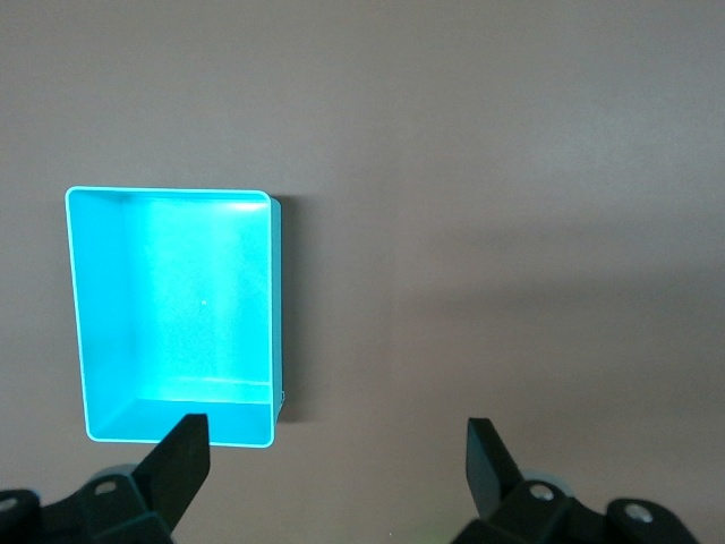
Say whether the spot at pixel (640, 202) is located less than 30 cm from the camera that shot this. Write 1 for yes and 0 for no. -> 0
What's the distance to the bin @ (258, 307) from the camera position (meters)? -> Around 0.63 m.
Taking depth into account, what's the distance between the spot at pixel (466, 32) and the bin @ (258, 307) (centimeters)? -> Around 46 cm.
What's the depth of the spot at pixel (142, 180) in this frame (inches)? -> Around 24 in.
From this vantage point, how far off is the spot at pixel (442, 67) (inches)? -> Around 22 in.
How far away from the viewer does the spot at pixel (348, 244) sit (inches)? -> Around 24 in.
